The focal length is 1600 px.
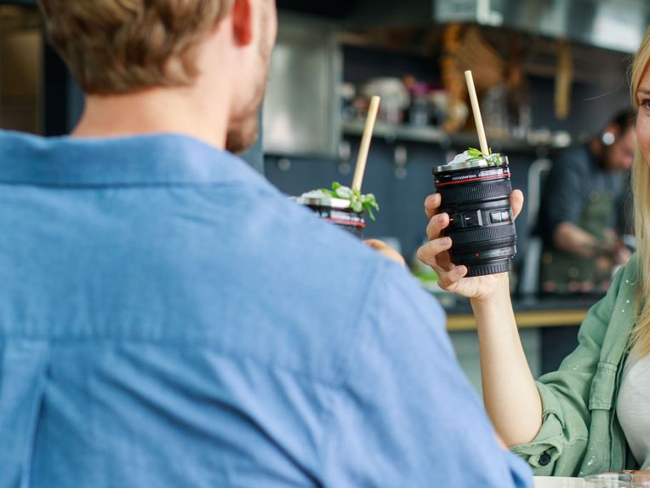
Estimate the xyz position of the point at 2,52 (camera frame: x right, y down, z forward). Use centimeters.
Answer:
(-169, -100, 860)

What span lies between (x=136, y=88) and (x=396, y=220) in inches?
333

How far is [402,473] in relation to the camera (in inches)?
46.1

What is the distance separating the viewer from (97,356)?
1131 mm

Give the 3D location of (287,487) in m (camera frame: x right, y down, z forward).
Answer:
(-0.03, 0.17, 1.13)

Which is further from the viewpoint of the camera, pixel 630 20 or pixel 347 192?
pixel 630 20

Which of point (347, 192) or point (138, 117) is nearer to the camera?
point (138, 117)

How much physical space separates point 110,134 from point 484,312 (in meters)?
0.87

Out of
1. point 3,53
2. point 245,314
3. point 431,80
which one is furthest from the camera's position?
point 431,80

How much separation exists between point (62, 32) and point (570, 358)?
1308 millimetres

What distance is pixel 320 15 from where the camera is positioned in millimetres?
9343

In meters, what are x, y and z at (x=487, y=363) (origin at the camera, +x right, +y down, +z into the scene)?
(0.22, 0.16, 2.15)

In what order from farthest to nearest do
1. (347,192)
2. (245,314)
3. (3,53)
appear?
(3,53) → (347,192) → (245,314)

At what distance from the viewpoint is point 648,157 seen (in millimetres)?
2226

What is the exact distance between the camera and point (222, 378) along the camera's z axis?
1112 mm

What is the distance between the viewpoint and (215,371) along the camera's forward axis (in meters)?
1.11

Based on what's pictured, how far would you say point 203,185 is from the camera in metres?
1.20

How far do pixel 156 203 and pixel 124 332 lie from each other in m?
0.11

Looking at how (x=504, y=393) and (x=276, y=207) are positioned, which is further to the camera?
(x=504, y=393)

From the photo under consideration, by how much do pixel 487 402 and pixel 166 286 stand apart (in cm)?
111

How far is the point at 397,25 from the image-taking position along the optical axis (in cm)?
926

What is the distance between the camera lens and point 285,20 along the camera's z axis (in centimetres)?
892

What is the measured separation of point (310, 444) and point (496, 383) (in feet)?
3.42
